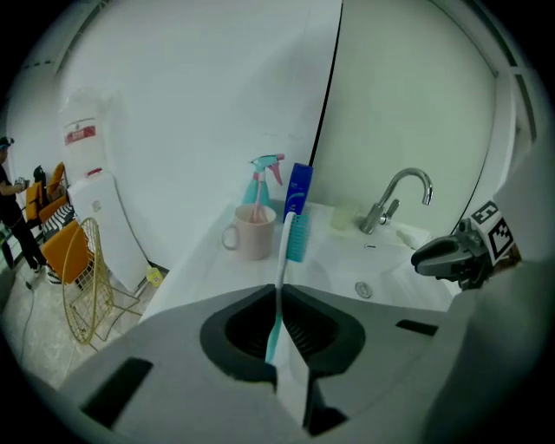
The pink cup @ (253, 231) has a depth from the camera of 23 centimeters.
The estimated depth of the teal spray bottle @ (262, 162) from the camera is 29 centimeters.
The camera sees the blue bottle @ (299, 186) at a depth of 33 centimeters.
